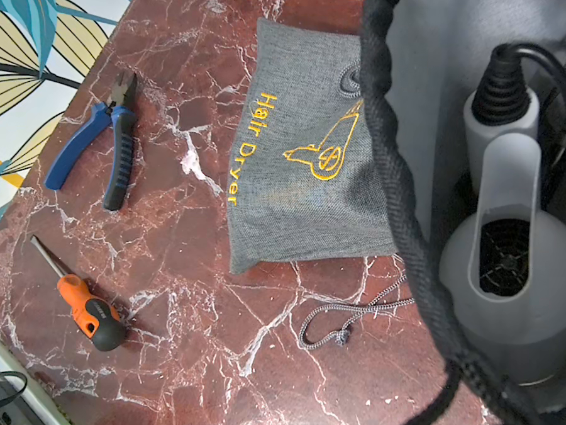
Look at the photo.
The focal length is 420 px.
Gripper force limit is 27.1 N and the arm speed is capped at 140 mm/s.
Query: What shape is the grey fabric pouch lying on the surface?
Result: Roughly rectangular
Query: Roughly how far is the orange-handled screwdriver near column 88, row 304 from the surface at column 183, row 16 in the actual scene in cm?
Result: It comes to 31.9cm.
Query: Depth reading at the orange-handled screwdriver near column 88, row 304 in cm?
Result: The camera is 42.9cm from the orange-handled screwdriver near column 88, row 304.
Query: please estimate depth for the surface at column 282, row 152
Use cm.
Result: The depth is 31.7cm.
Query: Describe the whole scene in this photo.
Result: A reddish-brown surface with white marble-like veins holds a pair of pliers, a screwdriver and a grey fabric pouch with yellow embroidery. On the right, a dark-edged grey container holds a pale grey appliance with a black cord. A patterned white, blue and yellow area shows in the top left corner.
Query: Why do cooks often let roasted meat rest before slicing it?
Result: Resting helps the meat hold on to its juices when it is cut.
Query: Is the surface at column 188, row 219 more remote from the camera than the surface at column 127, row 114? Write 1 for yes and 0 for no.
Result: 0
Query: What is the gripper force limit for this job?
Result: 27.1 N
